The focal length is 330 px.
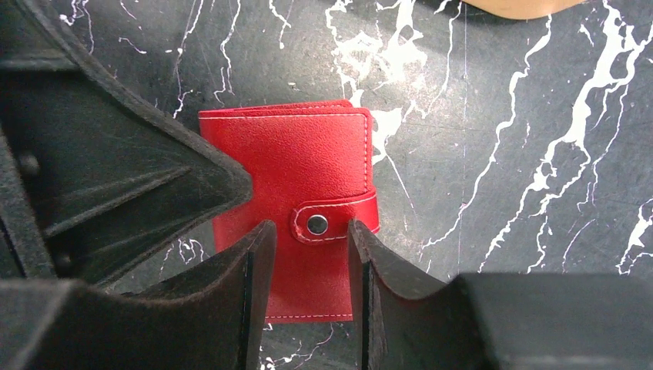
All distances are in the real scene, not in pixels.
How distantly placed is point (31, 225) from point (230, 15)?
0.119 meters

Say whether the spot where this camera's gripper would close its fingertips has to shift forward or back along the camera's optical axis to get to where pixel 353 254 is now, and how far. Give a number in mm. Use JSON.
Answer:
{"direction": "back", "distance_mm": 26}

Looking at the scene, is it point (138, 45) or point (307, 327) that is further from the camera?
point (307, 327)

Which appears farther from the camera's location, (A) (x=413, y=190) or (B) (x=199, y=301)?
(A) (x=413, y=190)

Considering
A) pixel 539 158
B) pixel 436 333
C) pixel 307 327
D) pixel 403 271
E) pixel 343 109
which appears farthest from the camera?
pixel 307 327

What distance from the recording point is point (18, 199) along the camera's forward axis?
0.075 metres

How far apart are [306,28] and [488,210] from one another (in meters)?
0.130

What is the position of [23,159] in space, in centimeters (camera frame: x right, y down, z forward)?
(-7.7, -0.7, 8.4)

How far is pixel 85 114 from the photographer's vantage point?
9.0cm

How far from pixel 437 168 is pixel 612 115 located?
0.300ft

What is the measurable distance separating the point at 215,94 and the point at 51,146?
83 mm

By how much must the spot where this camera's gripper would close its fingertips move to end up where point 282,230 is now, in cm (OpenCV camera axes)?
(-1.3, 0.2, 0.6)

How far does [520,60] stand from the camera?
0.523 ft

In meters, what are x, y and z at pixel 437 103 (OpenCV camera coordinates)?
(0.054, -0.042, 0.163)

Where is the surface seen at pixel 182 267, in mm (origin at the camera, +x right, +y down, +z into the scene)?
(-79, 43, 181)

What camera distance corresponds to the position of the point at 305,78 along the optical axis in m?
0.160

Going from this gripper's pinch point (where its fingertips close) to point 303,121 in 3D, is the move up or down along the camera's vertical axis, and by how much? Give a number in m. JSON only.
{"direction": "up", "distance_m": 0.047}

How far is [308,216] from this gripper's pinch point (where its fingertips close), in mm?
6

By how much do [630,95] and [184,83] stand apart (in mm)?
219

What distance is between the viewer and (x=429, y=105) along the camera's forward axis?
16.3 cm

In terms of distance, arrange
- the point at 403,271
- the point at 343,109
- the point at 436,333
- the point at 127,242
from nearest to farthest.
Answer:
the point at 436,333 → the point at 403,271 → the point at 127,242 → the point at 343,109

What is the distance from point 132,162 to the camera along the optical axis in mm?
104

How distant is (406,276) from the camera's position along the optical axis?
0.082 meters

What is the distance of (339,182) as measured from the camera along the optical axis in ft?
0.497

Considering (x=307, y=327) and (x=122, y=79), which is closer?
(x=122, y=79)

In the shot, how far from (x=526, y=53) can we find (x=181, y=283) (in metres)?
0.176

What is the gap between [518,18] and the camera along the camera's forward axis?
0.144 m
